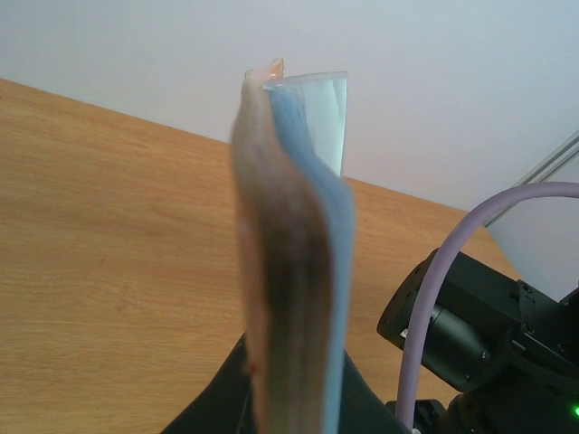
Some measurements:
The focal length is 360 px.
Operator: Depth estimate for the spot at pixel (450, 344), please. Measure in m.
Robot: approx. 0.193 metres
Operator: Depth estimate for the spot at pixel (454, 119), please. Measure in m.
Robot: approx. 0.669 metres
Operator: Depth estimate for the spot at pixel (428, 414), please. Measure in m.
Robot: approx. 0.263 metres
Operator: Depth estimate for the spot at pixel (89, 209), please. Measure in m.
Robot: approx. 0.396 metres
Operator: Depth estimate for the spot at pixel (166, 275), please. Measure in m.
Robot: approx. 0.384 metres
